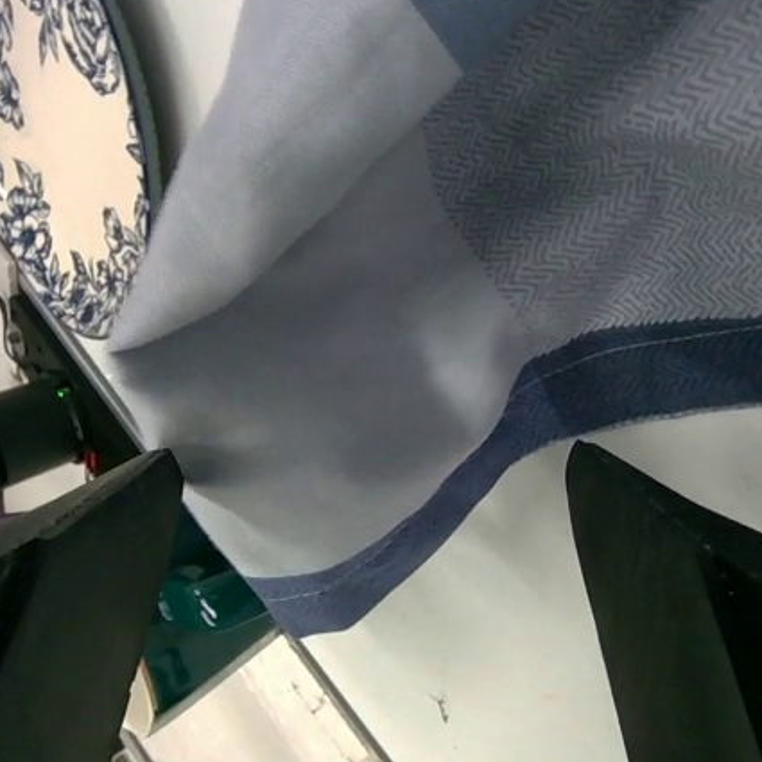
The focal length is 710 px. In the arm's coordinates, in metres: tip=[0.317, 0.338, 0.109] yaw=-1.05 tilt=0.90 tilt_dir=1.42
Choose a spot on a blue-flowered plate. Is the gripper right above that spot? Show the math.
Blue-flowered plate: pixel (49, 88)
Where the gripper would land: (469, 413)
Offset right in the image ≈ -0.299 m
Offset up in the image ≈ 0.079 m
Image right, in the arm's axes = (cos(yaw), sin(yaw)) = (cos(-1.05), sin(-1.05)) = (0.498, -0.867)
Image up, in the arm's axes = (-sin(yaw), cos(yaw)) = (0.867, 0.498)
Move = offset right · image right + offset up · image up = -0.299 · (0.498, -0.867) + 0.079 · (0.867, 0.498) = (-0.080, 0.299) m
Goal = tip + move = (0.317, 0.338) + (-0.080, 0.299) = (0.237, 0.637) m
Distance to move = √((-0.080)² + 0.299²) = 0.310 m
Lined up (within 0.02 m)? 0.310 ≥ 0.02, so no
